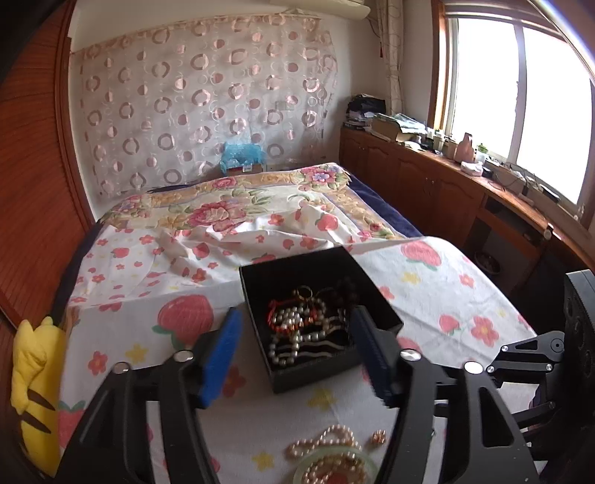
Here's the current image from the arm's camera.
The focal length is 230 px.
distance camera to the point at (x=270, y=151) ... 191.0 centimetres
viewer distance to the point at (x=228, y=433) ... 15.2 centimetres
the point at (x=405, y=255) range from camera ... 35.8 centimetres
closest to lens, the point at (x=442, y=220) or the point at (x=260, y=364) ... the point at (x=260, y=364)
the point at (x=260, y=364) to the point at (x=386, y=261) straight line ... 24.3 centimetres
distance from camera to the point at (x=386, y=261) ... 34.4 centimetres
